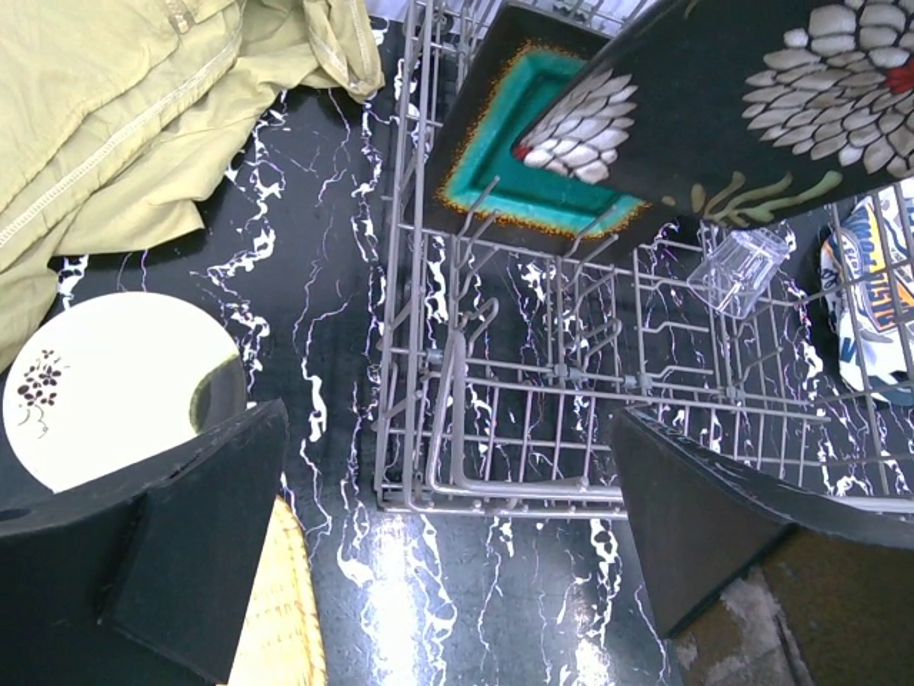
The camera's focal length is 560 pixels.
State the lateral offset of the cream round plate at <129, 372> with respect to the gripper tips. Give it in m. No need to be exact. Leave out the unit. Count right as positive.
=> -0.24
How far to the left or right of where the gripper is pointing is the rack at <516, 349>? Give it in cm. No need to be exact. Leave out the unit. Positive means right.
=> 5
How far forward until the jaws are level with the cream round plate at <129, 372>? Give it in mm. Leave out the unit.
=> 163
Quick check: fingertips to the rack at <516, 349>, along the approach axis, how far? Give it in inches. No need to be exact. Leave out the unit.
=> 10
